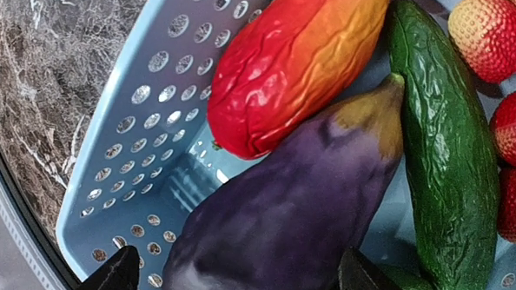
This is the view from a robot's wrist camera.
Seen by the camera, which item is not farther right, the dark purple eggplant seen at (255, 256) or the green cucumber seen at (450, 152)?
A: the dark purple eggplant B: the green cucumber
A: the dark purple eggplant
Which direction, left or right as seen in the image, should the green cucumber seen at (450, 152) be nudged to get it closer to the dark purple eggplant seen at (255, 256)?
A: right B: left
B: left
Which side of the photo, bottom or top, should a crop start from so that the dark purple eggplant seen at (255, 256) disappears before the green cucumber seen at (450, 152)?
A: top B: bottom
B: bottom
